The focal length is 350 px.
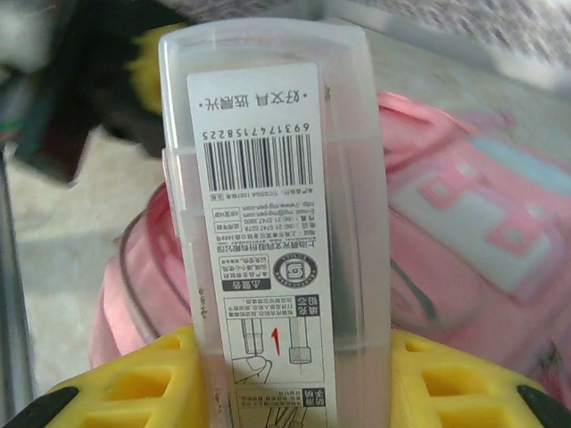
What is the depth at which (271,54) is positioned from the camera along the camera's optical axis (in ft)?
0.212

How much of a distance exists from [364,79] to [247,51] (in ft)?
0.074

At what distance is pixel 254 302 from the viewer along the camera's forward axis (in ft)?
0.228

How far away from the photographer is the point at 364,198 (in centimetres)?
6.8

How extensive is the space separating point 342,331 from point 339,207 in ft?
0.081

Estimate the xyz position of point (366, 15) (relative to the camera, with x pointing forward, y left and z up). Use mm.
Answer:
(714, -165, 415)

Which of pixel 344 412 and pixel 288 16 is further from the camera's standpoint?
pixel 288 16

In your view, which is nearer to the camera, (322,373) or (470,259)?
(322,373)

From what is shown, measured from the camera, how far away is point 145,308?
8.74 inches

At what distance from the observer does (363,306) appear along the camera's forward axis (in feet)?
0.229

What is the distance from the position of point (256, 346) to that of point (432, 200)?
0.225 meters

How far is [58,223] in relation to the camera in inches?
17.47

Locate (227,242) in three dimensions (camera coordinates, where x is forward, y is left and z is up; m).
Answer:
(0.069, 0.011, -0.005)

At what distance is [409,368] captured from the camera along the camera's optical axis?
69 mm

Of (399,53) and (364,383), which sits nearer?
(364,383)

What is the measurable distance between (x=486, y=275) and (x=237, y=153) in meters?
0.210

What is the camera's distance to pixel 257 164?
6.6 centimetres
